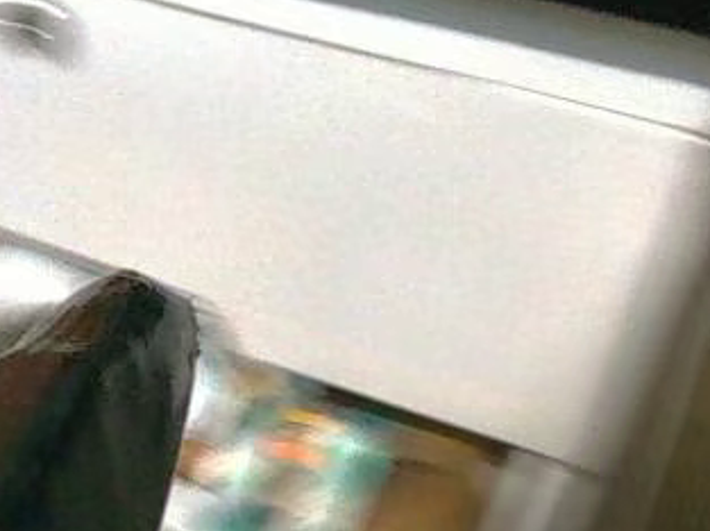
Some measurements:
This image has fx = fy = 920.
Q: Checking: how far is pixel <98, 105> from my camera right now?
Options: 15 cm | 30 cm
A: 30 cm
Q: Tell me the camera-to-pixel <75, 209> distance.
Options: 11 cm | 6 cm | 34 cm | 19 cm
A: 34 cm
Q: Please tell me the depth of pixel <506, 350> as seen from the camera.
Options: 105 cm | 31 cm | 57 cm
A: 31 cm
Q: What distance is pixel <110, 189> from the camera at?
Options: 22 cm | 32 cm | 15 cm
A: 32 cm
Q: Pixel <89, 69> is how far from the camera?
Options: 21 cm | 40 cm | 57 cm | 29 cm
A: 29 cm
